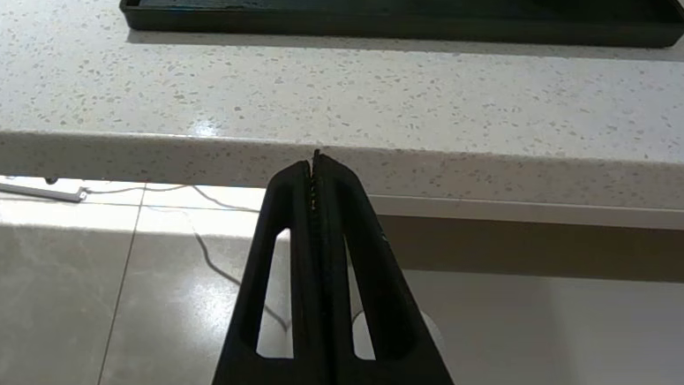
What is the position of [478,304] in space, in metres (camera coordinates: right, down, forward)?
(0.167, 0.139, 0.730)

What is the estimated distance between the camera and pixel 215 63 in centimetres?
30.4

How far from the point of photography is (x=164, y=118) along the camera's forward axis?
0.902 ft

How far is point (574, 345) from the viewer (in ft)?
2.396

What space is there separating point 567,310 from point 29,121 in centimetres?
67.2

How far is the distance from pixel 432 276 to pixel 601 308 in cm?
21.3

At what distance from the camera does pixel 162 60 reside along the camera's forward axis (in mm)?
300

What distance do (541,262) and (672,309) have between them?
170 mm

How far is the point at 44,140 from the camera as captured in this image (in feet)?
0.870

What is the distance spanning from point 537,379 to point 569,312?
9.9 cm

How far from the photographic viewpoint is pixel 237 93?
29.3 centimetres

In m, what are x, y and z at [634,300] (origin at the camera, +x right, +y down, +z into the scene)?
(0.362, 0.136, 0.758)

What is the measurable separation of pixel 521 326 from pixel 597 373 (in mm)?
99

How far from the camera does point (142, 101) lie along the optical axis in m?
0.280

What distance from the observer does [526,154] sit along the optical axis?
309 millimetres

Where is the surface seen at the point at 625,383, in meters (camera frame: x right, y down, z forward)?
(0.333, 0.227, 0.715)

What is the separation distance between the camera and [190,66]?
0.299 meters
